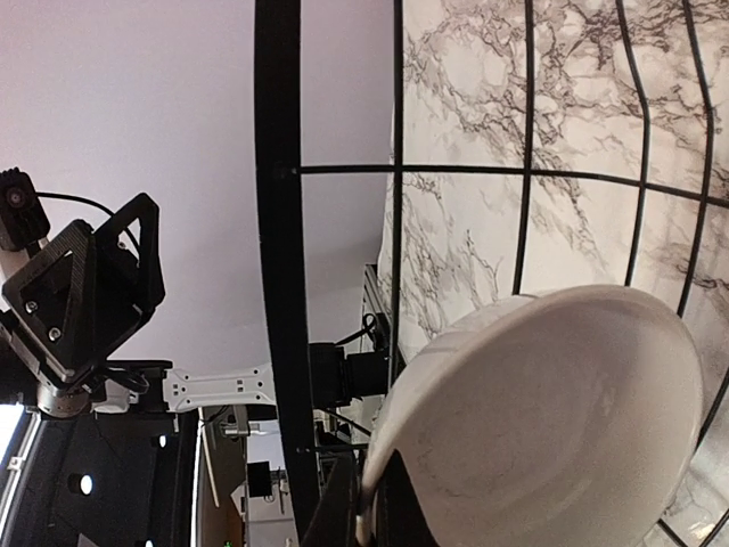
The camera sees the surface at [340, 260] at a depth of 682 mm.
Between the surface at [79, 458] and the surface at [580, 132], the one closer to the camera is the surface at [580, 132].
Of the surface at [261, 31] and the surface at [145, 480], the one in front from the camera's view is the surface at [261, 31].
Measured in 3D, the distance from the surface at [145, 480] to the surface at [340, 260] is 4760 mm.
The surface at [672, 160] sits 118 mm from the camera.
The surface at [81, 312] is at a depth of 163 mm.
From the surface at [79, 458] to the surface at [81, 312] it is 4072 mm.
